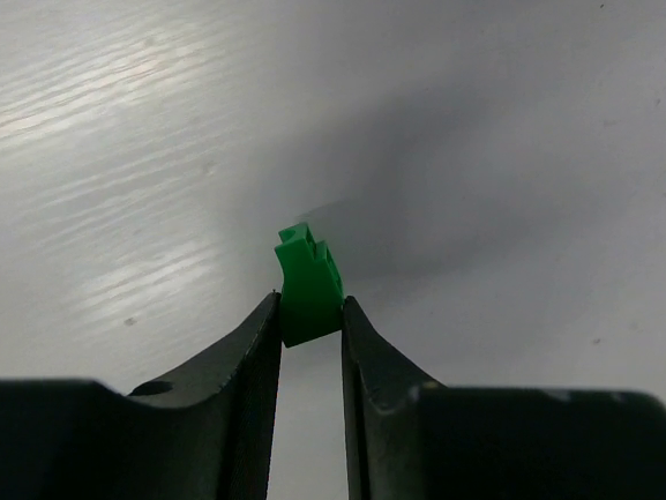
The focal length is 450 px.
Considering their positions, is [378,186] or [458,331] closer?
[378,186]

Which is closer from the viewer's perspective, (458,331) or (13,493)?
(13,493)

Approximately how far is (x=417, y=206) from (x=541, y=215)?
46mm

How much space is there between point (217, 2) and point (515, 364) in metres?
0.169

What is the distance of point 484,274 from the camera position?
0.548 feet

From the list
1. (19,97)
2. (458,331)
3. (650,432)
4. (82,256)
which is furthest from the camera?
(458,331)

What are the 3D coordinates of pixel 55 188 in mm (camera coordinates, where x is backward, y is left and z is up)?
(-138, 86, 19)

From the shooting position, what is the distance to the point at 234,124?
0.136m

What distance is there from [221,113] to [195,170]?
0.064 ft

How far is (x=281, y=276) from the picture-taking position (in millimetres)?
158

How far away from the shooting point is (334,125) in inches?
5.49

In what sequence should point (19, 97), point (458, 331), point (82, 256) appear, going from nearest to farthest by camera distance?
point (19, 97)
point (82, 256)
point (458, 331)

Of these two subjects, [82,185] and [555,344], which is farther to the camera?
[555,344]

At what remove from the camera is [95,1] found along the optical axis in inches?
4.71

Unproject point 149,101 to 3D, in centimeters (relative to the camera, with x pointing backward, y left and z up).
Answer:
(-13.1, 5.4, 4.4)

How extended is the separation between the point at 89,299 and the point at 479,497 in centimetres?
15.6

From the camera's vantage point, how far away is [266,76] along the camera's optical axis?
0.132 meters

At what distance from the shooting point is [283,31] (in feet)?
0.418

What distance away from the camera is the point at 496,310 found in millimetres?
174

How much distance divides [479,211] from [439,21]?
0.063 meters

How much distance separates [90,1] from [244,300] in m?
0.100

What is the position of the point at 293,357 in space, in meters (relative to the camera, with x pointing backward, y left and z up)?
(-0.093, 0.008, -0.022)

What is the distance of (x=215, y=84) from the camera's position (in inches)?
5.17
